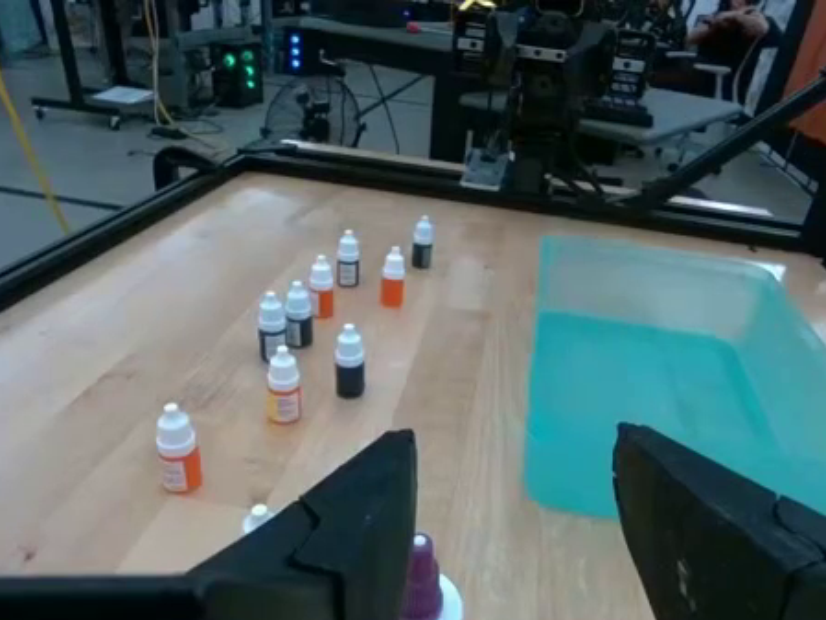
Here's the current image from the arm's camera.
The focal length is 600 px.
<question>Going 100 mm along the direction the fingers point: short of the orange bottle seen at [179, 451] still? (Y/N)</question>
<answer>Y</answer>
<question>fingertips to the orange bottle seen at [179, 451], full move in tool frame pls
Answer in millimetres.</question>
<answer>Move 149 mm left, 100 mm down and 163 mm forward.</answer>
